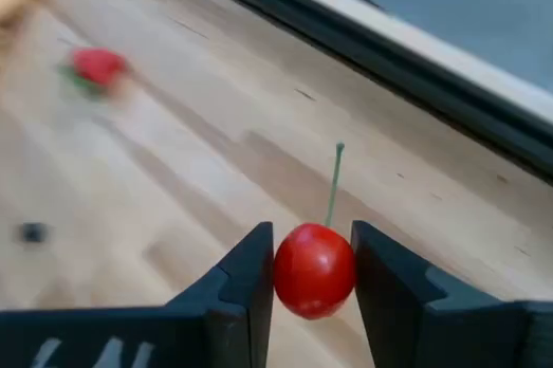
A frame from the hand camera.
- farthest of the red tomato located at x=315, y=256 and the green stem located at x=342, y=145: green stem
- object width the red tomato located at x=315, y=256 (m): 0.02
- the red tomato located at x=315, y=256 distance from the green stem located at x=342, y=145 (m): 0.13
